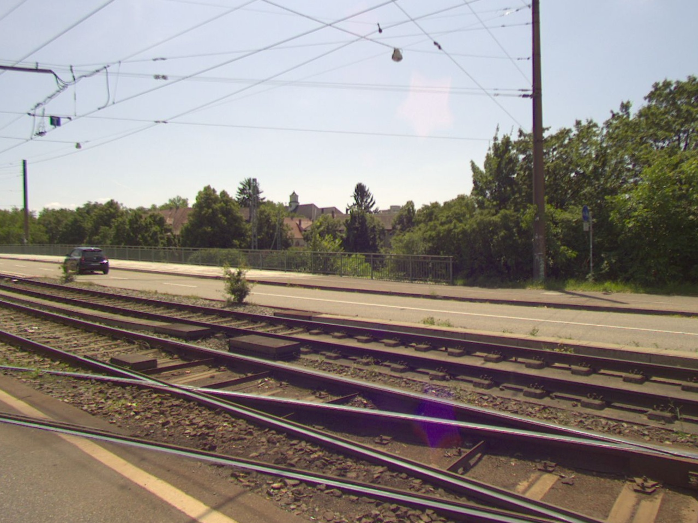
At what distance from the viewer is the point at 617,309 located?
14.3 metres

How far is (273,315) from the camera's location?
12112 millimetres

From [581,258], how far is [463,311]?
10.4 meters

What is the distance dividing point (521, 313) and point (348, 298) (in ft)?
20.2

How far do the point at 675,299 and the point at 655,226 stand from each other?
505 centimetres

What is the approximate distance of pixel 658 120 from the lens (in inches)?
969

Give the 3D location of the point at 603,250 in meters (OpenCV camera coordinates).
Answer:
(10.17, -0.41, 21.32)

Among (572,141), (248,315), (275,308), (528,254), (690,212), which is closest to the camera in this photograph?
(248,315)

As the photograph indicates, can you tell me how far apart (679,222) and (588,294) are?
5839 mm

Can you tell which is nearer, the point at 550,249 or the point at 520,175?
the point at 550,249

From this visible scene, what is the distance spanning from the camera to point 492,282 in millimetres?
22260

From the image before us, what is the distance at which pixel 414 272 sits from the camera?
2577 centimetres

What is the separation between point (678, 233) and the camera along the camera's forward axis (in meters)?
19.7

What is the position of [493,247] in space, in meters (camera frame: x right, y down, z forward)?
(6.25, -0.60, 23.20)

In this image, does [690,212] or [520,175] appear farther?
[520,175]

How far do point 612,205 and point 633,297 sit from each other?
6413mm

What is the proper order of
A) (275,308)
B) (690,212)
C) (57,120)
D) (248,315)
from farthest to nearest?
(690,212) > (57,120) > (275,308) > (248,315)

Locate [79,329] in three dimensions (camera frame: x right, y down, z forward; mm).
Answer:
(-5482, 1336, 11392)

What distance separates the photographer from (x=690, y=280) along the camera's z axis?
19.1 metres

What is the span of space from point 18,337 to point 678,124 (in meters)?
25.6

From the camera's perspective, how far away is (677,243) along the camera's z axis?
767 inches

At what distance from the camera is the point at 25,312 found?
1412 centimetres

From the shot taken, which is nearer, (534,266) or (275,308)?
(275,308)
